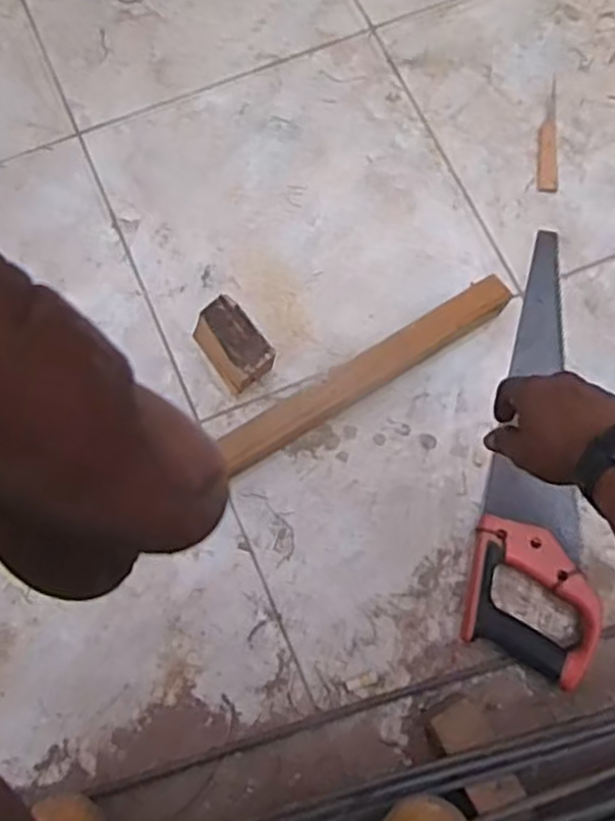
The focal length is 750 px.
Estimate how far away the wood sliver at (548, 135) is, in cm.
89.5
